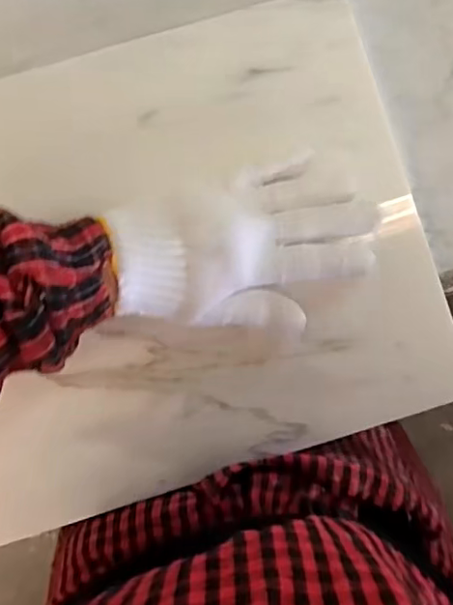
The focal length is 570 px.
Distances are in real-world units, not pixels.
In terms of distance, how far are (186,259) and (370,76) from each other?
0.598 feet

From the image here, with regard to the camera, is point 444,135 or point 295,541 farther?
point 444,135

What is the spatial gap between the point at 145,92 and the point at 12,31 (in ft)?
0.359

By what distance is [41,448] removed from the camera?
405 mm

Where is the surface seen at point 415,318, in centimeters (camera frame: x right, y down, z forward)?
(12.9, 0.9, 38.4)

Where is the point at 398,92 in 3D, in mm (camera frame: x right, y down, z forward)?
(124, -151, 382)

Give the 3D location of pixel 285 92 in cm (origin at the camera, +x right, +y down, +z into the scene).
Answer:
(4.1, -14.8, 37.9)

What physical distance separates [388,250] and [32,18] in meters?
0.304

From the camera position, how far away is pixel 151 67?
0.388m

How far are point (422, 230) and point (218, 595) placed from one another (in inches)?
10.11

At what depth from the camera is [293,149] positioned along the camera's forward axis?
374mm

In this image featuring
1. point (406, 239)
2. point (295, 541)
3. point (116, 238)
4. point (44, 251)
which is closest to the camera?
point (295, 541)

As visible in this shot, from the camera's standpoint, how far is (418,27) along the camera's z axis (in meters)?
0.378

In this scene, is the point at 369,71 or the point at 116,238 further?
the point at 369,71

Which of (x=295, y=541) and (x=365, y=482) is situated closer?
(x=295, y=541)

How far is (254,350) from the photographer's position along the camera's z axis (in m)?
0.391

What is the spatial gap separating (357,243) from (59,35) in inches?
10.28

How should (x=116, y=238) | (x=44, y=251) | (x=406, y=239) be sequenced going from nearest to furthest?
(x=44, y=251) < (x=116, y=238) < (x=406, y=239)

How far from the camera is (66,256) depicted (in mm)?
320

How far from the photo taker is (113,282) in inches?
13.28

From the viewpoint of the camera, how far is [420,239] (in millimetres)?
376

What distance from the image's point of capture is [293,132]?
1.237ft

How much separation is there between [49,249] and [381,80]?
252 mm
